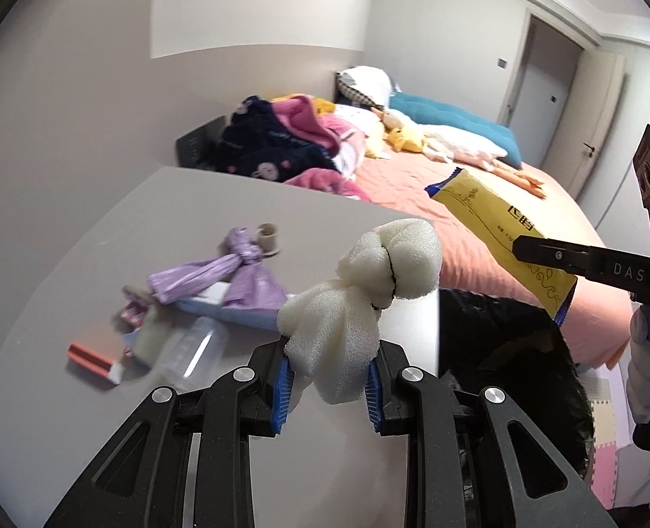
how far between the white foam wad near column 364, row 299 and the packet near column 500, row 230
Options: 30.4 cm | 13.8 cm
13.8 cm
How far is the grey table near column 109, row 238 from me, looking through this camera?
Options: 15.8 cm | 54.1 cm | 29.2 cm
29.2 cm
Which would the camera see as farther away: the small grey cap near column 268, row 237 or the red-and-white wrapper near column 134, row 313?
Options: the red-and-white wrapper | the small grey cap
the small grey cap
